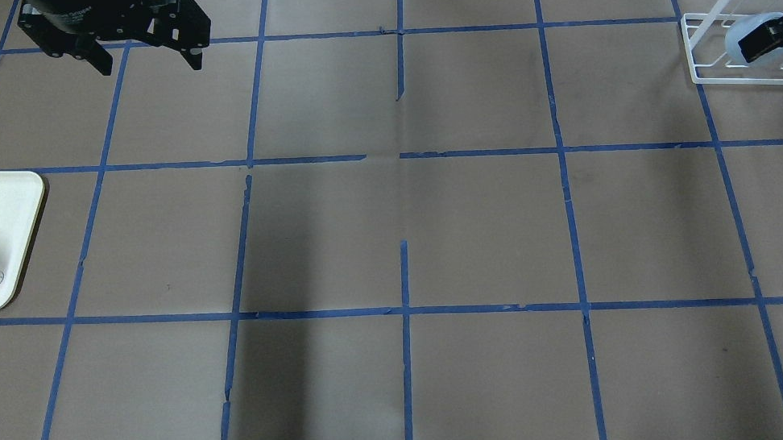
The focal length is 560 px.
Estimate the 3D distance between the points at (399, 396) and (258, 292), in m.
0.244
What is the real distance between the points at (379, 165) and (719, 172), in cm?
51.2
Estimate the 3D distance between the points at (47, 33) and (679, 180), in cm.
82.4
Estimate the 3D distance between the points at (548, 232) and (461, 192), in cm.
14.1
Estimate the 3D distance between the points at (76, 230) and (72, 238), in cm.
1.4
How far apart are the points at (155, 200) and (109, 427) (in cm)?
32.0
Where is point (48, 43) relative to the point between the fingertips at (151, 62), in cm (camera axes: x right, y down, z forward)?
-6.5, -0.6, -6.4
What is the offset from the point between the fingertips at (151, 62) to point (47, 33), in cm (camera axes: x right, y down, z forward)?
-6.1, -1.2, -7.1
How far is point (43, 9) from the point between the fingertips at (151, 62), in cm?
15.1
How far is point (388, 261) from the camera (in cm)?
81.7
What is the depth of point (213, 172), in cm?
89.6
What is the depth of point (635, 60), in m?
0.933
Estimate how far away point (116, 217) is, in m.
0.868
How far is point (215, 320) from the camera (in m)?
0.797
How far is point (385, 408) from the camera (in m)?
0.733
